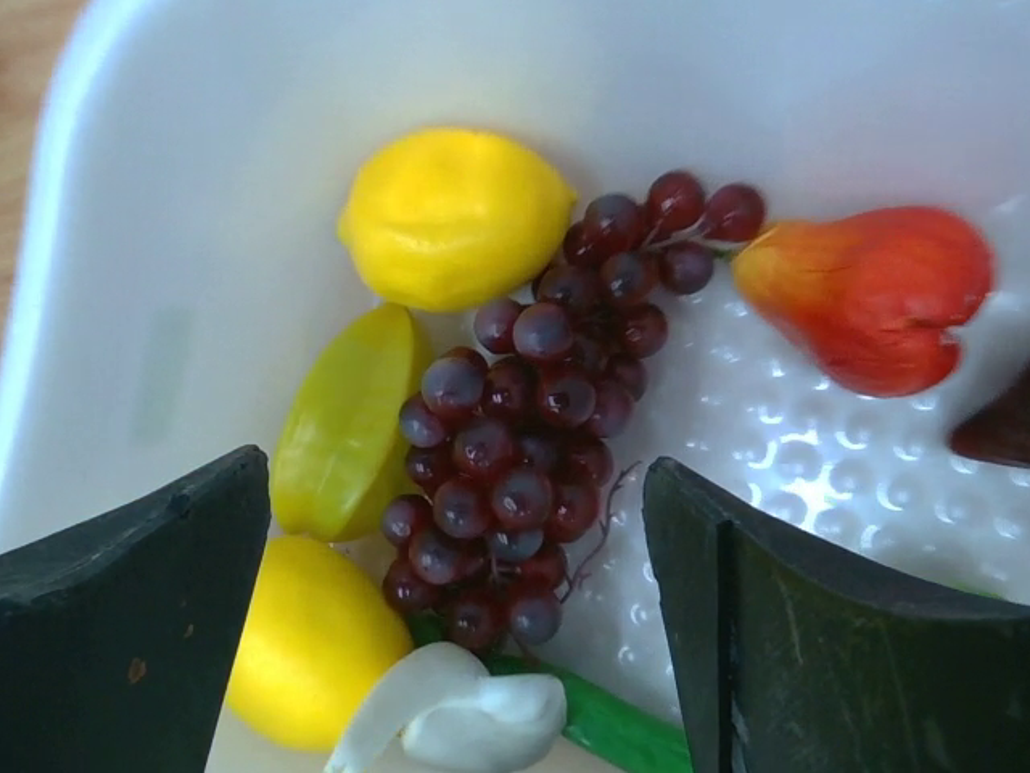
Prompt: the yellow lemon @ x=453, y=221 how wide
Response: 0.074 metres

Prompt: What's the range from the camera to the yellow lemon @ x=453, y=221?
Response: 0.232 metres

